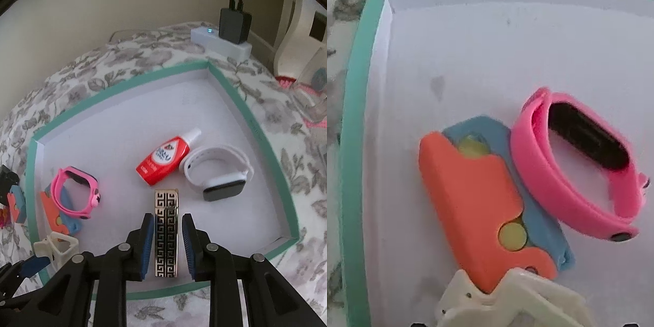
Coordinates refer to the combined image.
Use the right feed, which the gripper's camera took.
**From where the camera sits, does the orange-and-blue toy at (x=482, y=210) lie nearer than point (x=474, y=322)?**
No

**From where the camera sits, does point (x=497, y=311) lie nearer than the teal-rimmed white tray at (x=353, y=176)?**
Yes

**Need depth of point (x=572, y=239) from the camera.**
The z-distance from the camera to point (x=572, y=239) is 0.132 m.

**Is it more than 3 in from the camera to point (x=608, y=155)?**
Yes

